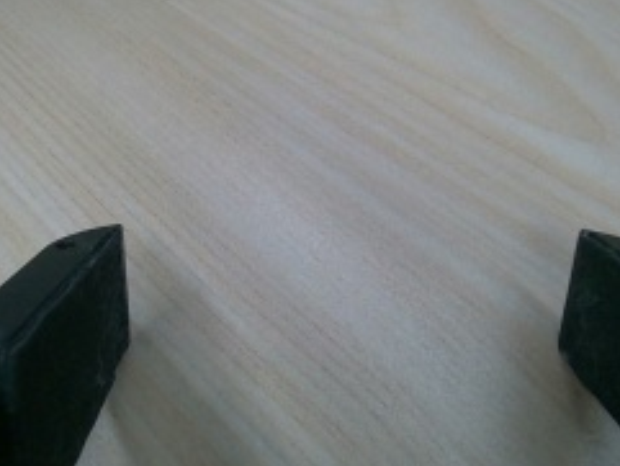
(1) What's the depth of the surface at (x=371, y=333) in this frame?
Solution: 10.4 cm
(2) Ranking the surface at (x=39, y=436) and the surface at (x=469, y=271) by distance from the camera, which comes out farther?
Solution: the surface at (x=469, y=271)
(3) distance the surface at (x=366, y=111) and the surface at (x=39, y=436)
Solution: 9.3 cm
